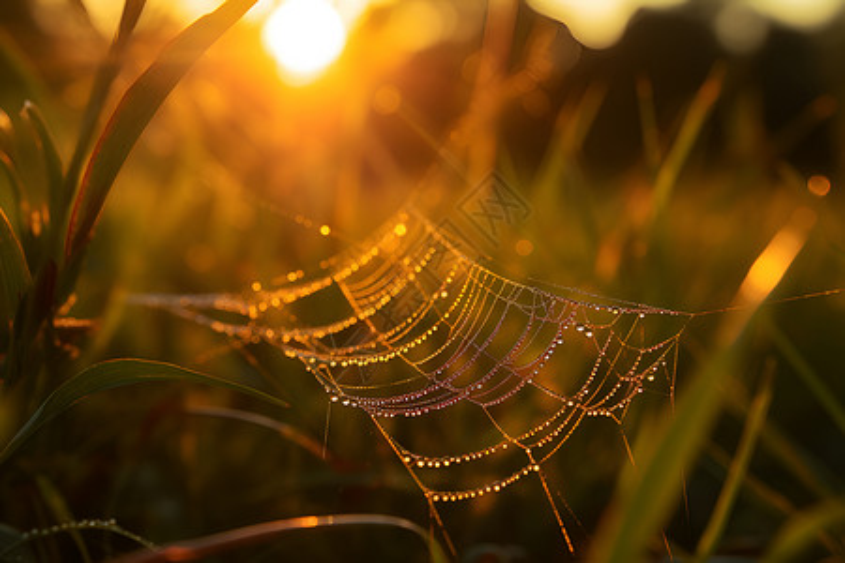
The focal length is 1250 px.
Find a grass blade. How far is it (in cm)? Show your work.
Position in the image: (46, 152)
Opposite edges: (30, 102), (55, 214)
Apparent size = √((55 - 30)² + (214 - 102)²) = 115 px
Physical size ≈ 4.0 cm
Depth = focal length · physical size / apparent size = 1250 · 4.0 / 115 = 43.5 cm
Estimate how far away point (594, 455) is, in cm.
56.8
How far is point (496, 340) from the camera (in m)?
0.623
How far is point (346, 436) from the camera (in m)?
0.571
